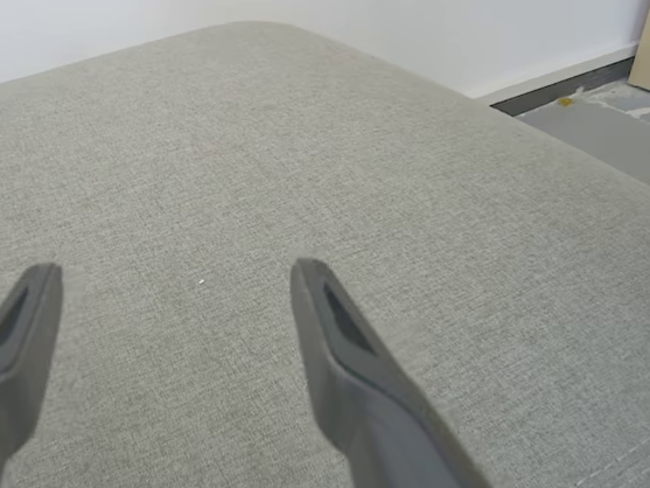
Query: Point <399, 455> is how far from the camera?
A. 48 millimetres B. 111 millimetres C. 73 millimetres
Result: C. 73 millimetres
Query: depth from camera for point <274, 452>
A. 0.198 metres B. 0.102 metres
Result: A. 0.198 metres
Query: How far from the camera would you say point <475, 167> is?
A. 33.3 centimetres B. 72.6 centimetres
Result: A. 33.3 centimetres
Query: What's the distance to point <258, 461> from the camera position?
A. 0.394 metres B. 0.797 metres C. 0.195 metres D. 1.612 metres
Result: C. 0.195 metres
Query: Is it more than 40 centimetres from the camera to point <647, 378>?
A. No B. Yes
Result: A. No
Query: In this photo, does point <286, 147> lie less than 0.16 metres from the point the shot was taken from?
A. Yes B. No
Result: B. No
